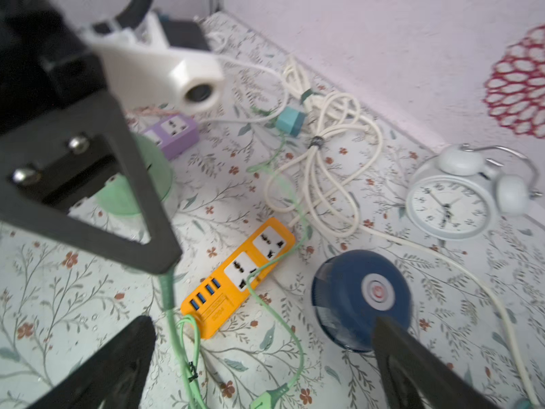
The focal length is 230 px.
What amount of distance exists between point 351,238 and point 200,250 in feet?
0.75

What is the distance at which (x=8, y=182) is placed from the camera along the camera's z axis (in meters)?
0.07

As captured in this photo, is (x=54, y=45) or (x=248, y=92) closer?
(x=54, y=45)

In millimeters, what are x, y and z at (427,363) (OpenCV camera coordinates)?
(46, 45, 71)

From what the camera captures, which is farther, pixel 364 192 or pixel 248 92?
pixel 248 92

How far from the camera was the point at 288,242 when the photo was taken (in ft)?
1.02

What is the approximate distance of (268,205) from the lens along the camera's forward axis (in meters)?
0.36

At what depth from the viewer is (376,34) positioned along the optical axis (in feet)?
1.50

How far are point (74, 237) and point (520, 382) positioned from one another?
1.610ft

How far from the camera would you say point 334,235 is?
1.160ft

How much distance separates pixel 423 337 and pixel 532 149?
376 mm

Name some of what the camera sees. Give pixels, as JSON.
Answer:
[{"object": "green cable", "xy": [168, 294]}]

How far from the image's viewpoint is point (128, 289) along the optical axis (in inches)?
11.13

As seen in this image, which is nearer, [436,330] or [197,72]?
[197,72]

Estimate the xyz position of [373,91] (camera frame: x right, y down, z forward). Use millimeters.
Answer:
(229, -241, 527)

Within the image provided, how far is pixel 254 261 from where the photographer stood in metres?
0.29

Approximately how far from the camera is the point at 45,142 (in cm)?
8.2

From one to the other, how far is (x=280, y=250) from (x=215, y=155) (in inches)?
7.81
